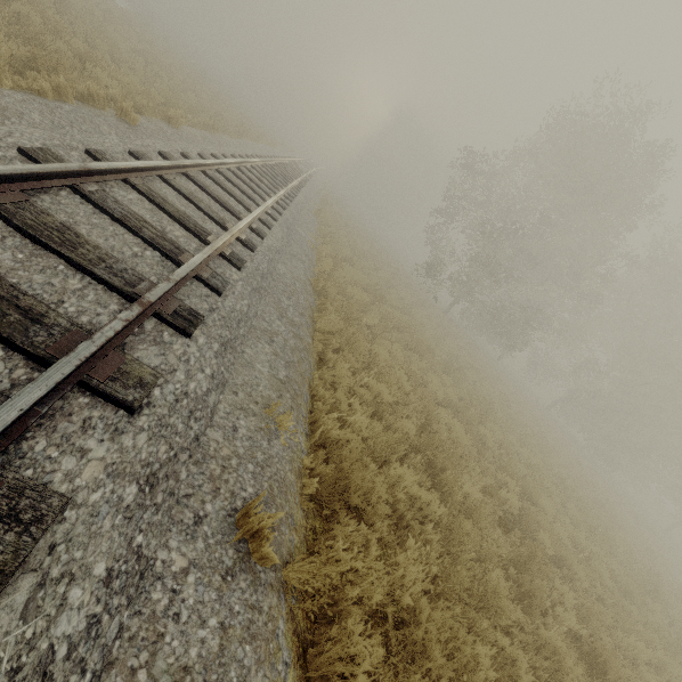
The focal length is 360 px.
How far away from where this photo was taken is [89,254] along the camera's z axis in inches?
137

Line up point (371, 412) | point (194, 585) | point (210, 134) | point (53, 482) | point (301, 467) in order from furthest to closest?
1. point (210, 134)
2. point (371, 412)
3. point (301, 467)
4. point (194, 585)
5. point (53, 482)

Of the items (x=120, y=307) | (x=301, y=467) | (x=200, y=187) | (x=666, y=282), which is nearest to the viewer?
(x=120, y=307)

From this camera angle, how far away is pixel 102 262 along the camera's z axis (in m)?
3.52

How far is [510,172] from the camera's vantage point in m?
27.7

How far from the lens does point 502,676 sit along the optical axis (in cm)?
381

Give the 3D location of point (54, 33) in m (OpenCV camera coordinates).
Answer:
(-6.91, -7.42, 9.16)

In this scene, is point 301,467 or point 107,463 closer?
point 107,463

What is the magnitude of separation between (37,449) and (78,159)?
173 inches

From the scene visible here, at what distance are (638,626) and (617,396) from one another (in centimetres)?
2845

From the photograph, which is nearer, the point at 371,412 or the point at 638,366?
the point at 371,412

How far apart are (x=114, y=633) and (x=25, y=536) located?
0.65 metres

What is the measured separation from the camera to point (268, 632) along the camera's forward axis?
2360mm

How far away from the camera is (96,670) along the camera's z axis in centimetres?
165

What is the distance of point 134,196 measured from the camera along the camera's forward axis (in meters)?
5.17

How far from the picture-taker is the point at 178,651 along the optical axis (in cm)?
192

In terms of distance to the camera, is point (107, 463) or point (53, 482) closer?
point (53, 482)

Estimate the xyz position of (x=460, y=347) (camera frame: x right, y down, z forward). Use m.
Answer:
(7.42, 0.40, 22.48)

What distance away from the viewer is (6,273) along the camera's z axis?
108 inches

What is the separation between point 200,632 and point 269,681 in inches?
22.5
